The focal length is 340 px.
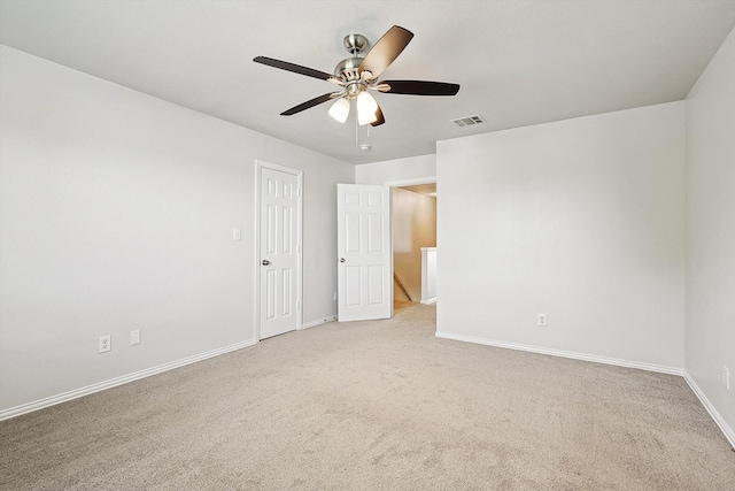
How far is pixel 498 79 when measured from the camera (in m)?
2.66

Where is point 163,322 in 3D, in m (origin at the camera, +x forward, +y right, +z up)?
(3.06, -1.83, -0.69)

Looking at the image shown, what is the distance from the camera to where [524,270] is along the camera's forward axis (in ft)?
12.1

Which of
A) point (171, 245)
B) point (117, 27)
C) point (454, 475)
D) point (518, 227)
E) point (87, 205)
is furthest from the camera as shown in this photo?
point (518, 227)

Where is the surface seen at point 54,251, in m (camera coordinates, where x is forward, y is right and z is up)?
(2.42, -2.22, -0.04)

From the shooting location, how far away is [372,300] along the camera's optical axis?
202 inches

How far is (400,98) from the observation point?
300cm

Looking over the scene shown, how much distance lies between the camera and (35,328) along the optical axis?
2.32 m

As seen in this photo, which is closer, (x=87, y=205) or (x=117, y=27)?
(x=117, y=27)

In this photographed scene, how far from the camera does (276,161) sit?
420 centimetres

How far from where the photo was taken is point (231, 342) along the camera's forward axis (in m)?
3.67

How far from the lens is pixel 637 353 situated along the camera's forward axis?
10.3ft

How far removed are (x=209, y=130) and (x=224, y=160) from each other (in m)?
0.32

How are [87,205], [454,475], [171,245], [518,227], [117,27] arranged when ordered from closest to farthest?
[454,475]
[117,27]
[87,205]
[171,245]
[518,227]

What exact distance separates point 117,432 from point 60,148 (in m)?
1.99

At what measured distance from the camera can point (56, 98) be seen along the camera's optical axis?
2436 mm

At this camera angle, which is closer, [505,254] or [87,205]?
[87,205]

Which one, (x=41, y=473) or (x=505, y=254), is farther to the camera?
(x=505, y=254)

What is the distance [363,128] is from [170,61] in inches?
77.1

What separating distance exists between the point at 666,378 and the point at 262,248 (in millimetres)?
4097

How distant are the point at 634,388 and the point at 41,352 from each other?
4.40m

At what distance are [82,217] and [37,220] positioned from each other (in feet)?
0.83

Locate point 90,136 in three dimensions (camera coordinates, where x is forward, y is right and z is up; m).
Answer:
(2.60, -2.12, 0.83)
